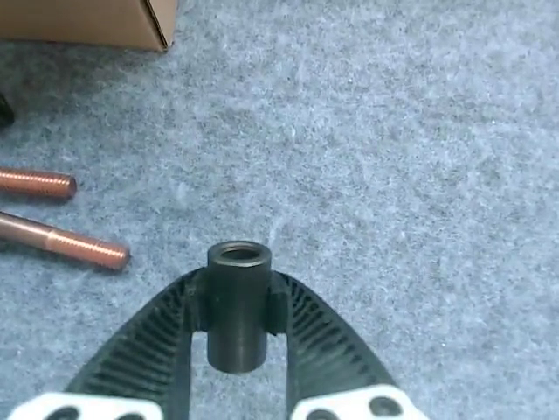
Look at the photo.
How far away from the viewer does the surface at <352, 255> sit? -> about 0.163 metres
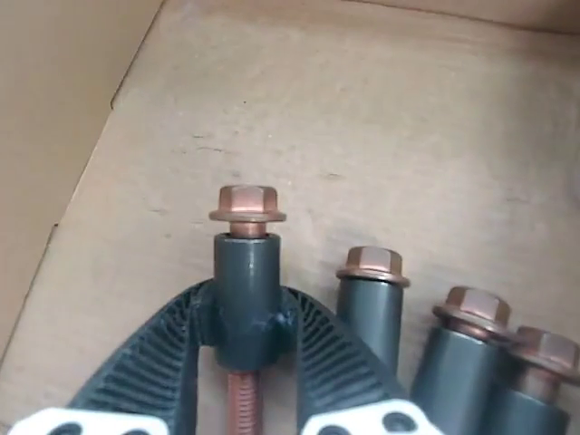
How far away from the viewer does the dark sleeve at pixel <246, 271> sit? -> about 0.105 metres
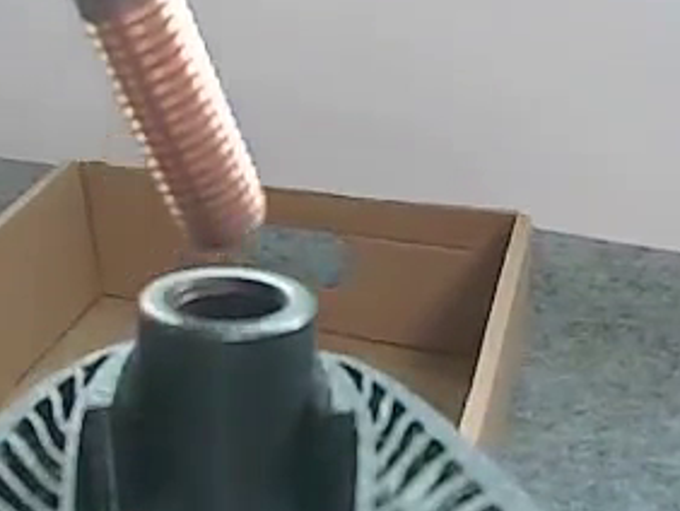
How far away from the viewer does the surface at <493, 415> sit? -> about 0.341 metres
